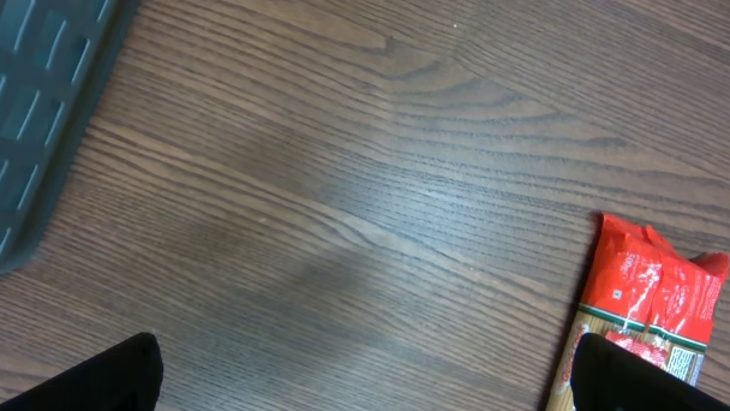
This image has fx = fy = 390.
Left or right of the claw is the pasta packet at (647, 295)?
right

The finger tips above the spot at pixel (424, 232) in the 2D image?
no

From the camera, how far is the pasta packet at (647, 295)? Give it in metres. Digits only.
0.248

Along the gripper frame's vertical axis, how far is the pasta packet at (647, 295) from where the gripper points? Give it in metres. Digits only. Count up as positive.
-0.082

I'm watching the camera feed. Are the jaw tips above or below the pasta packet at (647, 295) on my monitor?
below

